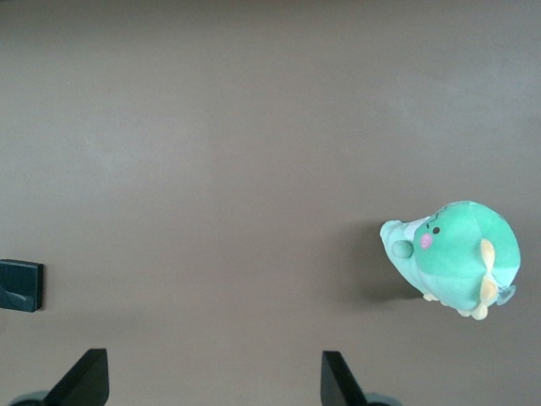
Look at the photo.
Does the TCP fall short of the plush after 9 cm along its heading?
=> Yes.
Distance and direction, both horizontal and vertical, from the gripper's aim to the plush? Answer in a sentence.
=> Getting the TCP in line with the plush takes 24.1 cm to the right and 0.6 cm up.
